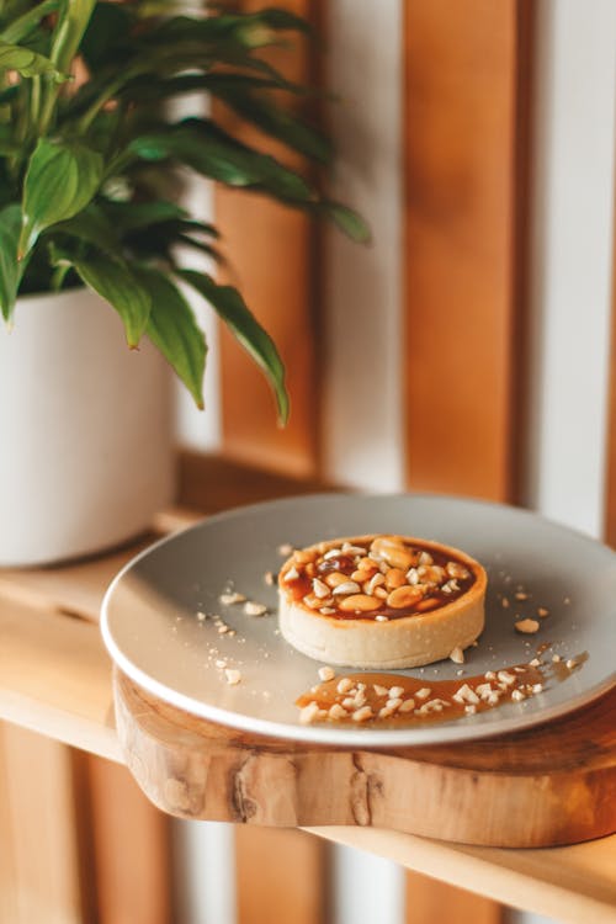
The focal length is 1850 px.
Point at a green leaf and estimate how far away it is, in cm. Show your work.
Pixel: (223, 160)
Endpoints: (134, 138), (314, 195)
Apparent span = sqrt((314 - 134)^2 + (195 - 138)^2) = 189 px
True span ≈ 8.6 cm
Distance from the camera = focal length * true span / apparent span = 1850 * 8.6 / 189 = 84.2 cm
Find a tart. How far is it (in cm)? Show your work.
Pixel: (380, 601)
Endpoints: (281, 601), (483, 601)
Apparent span = 483 - 281 = 202 px
True span ≈ 8.2 cm
Distance from the camera = focal length * true span / apparent span = 1850 * 8.2 / 202 = 75.1 cm
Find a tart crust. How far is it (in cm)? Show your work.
Pixel: (389, 631)
Endpoints: (279, 621), (483, 614)
Apparent span = sqrt((483 - 279)^2 + (621 - 614)^2) = 204 px
True span ≈ 8.1 cm
Distance from the camera = focal length * true span / apparent span = 1850 * 8.1 / 204 = 73.5 cm
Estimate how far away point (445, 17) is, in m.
0.910
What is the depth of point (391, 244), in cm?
98.4
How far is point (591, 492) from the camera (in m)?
0.943
